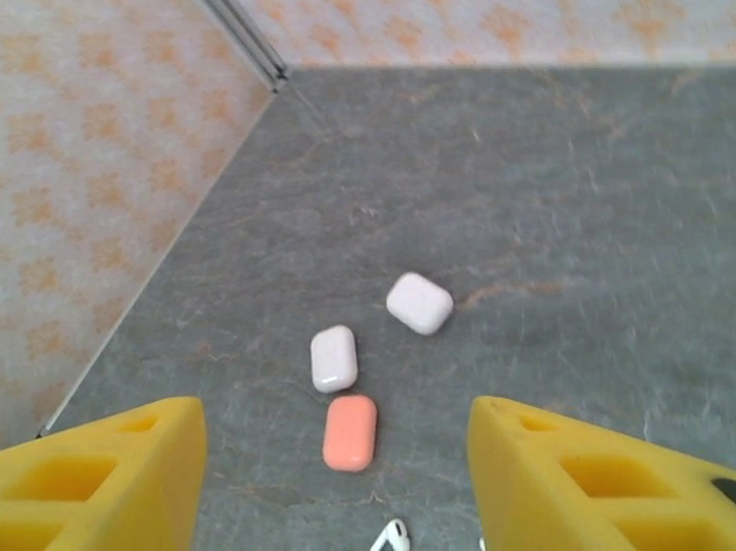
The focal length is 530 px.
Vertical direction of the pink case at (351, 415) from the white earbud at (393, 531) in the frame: up
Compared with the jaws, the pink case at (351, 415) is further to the right in the image.
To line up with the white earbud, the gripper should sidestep right.
